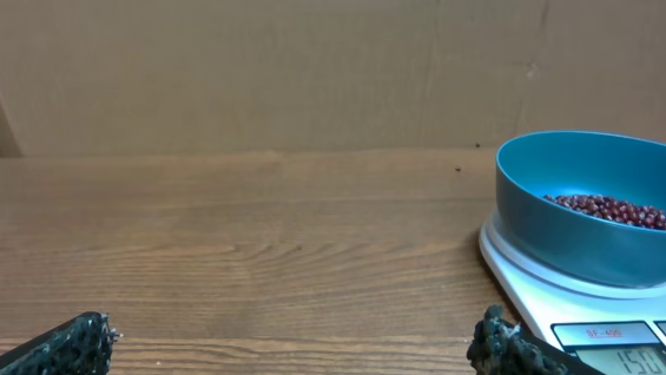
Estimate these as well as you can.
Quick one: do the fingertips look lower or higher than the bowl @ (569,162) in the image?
lower
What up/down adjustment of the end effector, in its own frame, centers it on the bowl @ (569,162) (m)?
down 0.06 m
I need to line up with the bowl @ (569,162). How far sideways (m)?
right 0.26 m
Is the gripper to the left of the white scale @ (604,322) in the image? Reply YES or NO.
YES
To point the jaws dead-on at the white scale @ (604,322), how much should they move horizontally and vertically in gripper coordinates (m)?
right 0.22 m, down 0.13 m
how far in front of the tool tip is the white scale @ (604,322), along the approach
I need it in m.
0.13 m
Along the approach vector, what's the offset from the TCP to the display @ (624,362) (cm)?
10 cm
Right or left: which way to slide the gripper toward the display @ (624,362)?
right
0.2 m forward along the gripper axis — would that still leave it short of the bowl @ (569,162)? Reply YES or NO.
YES
